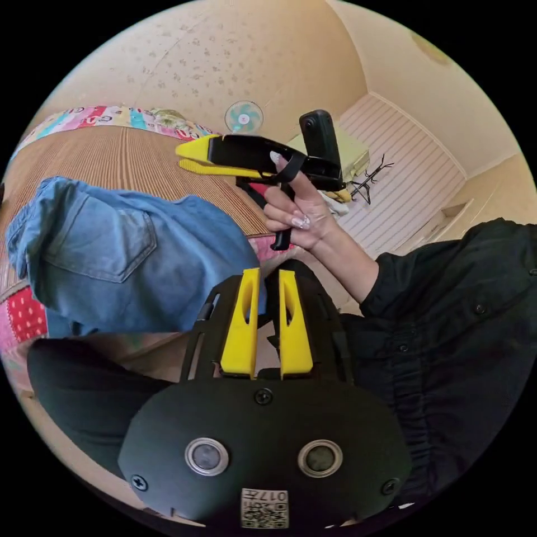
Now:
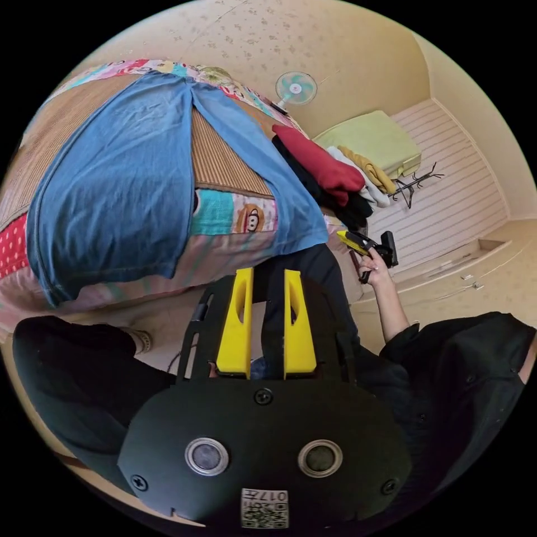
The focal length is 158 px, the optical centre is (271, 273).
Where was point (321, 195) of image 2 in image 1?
hidden
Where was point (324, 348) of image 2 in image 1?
on the gripper
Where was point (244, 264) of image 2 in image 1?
hidden
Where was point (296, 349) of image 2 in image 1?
on the gripper
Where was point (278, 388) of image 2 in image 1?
on the gripper
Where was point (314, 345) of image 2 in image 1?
on the gripper
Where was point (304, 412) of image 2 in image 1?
on the gripper
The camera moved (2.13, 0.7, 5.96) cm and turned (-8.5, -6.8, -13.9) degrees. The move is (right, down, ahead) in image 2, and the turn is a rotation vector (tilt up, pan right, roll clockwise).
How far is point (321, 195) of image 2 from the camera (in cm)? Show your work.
Match in image 1: hidden, so can't triangulate
Depth by eye ≈ 43.2 cm
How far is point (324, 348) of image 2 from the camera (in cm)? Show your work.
Match in image 1: it moves with the camera, so can't triangulate
Depth by eye ≈ 6.8 cm
